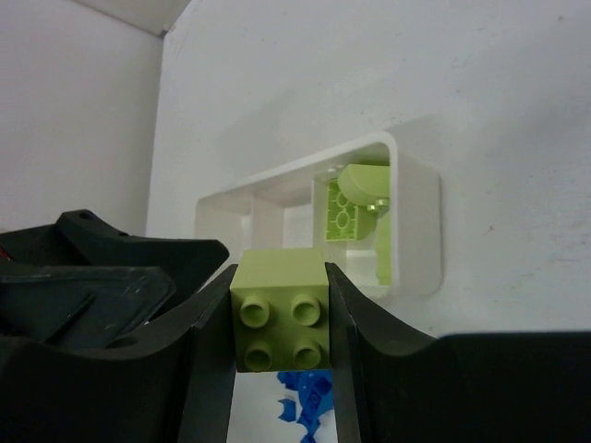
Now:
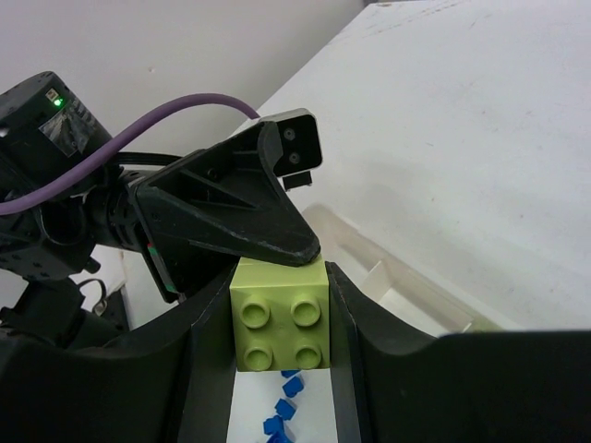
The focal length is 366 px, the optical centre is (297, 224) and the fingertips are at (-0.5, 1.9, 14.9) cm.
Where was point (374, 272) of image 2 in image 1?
[255, 211]
